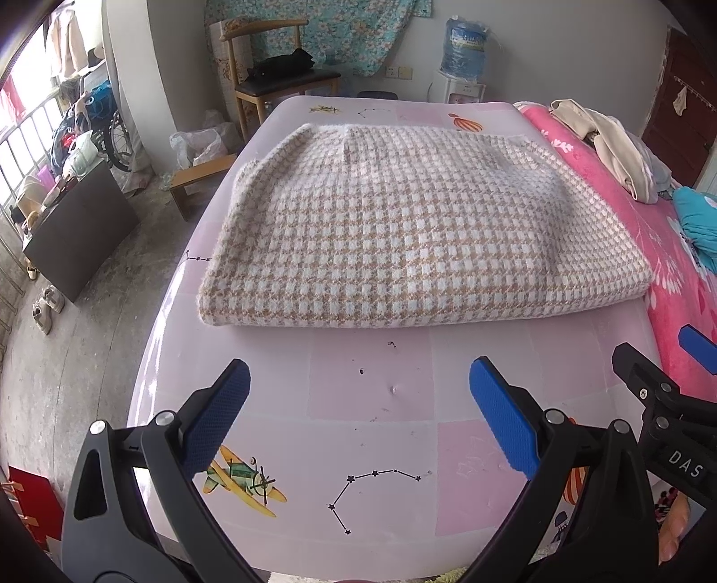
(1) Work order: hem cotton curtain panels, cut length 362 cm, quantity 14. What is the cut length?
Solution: 362 cm
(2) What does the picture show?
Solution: A checked knit item lies on a pale pink printed surface in a cluttered room, with black and blue gripper parts in the foreground.
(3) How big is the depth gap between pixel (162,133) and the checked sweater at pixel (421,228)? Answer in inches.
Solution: About 31 inches.
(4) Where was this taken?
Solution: It was taken in a home room with a concrete floor, beside a railed balcony area.
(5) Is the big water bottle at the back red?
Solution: No, the water bottle at the back is blue.
